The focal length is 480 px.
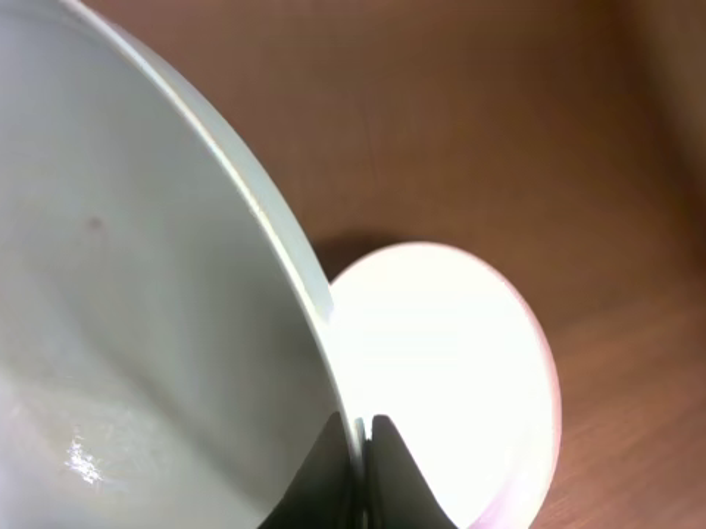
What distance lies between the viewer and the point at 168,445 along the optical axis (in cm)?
12.3

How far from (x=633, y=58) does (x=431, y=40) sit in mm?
272

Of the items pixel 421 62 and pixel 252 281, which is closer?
pixel 252 281

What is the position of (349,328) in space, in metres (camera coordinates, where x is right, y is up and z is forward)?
(-0.002, -0.038, 0.285)

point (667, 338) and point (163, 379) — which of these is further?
point (667, 338)

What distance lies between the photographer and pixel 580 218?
404mm

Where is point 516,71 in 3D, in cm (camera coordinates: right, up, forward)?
(14.7, 17.3, 42.3)

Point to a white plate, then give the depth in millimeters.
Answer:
[86, 296], 119 millimeters

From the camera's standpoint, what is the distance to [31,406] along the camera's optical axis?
131 mm

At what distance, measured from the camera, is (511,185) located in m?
0.381

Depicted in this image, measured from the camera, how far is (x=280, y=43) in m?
0.329

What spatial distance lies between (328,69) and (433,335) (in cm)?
20.0

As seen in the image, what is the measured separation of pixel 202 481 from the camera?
122 mm

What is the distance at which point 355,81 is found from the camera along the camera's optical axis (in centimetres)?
34.5

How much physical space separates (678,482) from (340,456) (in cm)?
41.3

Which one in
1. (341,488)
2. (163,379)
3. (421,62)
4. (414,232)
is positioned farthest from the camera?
(421,62)

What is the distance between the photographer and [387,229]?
0.321 meters

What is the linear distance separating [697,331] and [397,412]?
1.056 ft
